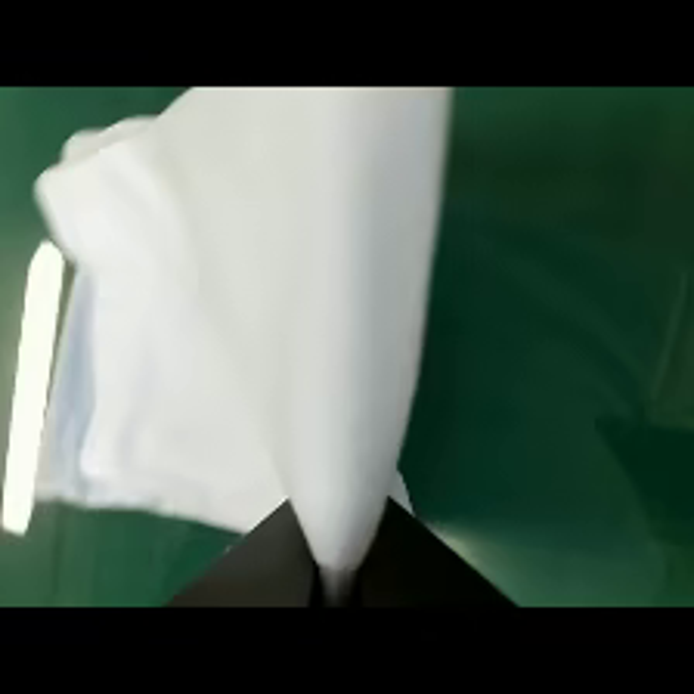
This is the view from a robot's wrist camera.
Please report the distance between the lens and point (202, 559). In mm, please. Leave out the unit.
307
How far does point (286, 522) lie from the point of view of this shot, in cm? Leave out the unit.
14
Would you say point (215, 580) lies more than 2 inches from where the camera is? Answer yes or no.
yes
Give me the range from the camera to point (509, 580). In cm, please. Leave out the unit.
27
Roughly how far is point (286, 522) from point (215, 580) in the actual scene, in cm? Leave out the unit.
3
